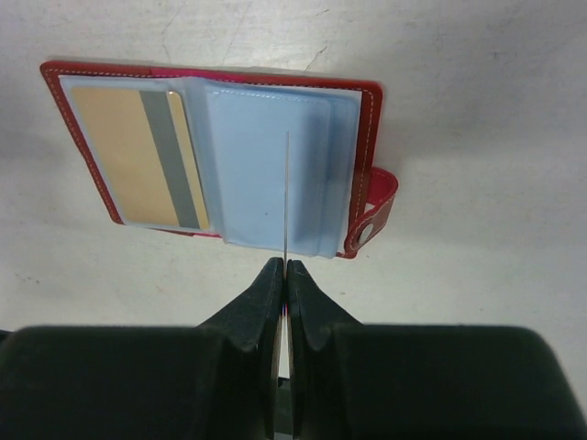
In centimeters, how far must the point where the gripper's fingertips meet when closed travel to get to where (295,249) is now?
6.3

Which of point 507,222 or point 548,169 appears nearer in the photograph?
point 548,169

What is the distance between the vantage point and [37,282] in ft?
1.073

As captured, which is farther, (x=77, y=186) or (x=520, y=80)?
(x=77, y=186)

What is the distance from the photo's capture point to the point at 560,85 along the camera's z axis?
0.434 feet

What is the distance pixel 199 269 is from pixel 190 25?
0.537 feet

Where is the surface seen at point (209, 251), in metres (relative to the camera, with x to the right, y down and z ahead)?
(-0.055, 0.022, 0.242)

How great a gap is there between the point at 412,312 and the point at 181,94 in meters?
0.194

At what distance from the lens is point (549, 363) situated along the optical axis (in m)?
0.033

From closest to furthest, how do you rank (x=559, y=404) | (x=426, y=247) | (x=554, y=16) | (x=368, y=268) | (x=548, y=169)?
(x=559, y=404) < (x=554, y=16) < (x=548, y=169) < (x=426, y=247) < (x=368, y=268)

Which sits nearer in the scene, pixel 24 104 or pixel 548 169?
pixel 548 169

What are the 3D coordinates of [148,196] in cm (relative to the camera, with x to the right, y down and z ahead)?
(-8.2, -1.3, 20.6)

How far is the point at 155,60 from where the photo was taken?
0.519 feet

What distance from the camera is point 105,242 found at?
26.1 centimetres

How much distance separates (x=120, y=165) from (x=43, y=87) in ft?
0.170

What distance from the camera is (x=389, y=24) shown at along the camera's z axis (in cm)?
13.0

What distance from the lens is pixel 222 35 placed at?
14.5cm

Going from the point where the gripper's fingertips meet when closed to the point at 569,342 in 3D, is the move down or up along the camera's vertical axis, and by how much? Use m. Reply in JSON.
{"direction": "down", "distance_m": 0.061}

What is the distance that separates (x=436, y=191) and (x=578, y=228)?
7.1 centimetres

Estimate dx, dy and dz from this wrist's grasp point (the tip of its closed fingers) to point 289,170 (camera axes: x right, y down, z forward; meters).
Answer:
(0.002, -0.042, 0.026)

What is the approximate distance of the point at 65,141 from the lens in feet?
0.663

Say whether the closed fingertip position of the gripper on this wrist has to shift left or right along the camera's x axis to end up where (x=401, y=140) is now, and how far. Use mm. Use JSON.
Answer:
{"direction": "right", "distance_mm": 52}

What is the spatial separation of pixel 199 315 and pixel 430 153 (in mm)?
230

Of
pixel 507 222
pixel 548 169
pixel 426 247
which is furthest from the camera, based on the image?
pixel 426 247

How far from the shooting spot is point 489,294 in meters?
0.215

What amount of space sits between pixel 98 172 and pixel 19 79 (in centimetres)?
5.8

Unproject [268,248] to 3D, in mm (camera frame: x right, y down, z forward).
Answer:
(-14, 18, 216)
